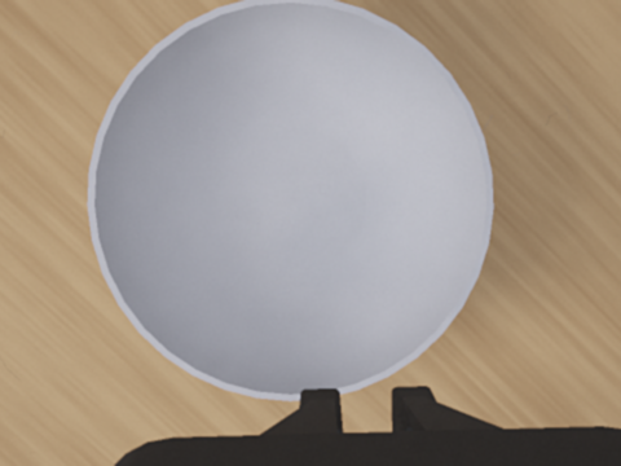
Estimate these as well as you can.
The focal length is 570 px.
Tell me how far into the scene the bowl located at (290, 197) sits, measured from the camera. roughly 28.6 cm
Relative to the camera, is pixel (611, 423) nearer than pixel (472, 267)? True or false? false
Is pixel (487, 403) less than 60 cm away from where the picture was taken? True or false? true
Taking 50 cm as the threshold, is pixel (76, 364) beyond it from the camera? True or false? false
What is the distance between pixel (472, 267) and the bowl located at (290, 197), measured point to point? roughly 9.4 cm
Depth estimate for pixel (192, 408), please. roughly 30.4 cm
